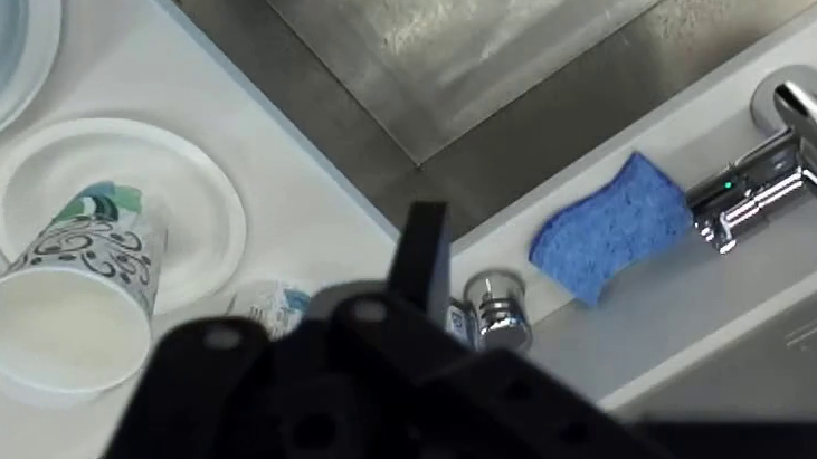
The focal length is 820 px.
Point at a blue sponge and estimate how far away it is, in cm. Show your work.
Location: (627, 221)
Endpoints: (552, 277), (674, 183)
Span in pixels = √((674 - 552)² + (277 - 183)²) = 154 px
Real span ≈ 10.8 cm
Depth = focal length · real span / span in pixels = 820 · 10.8 / 154 = 57.5 cm
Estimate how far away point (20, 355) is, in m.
0.453
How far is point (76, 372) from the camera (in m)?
0.464
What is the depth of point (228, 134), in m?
0.519
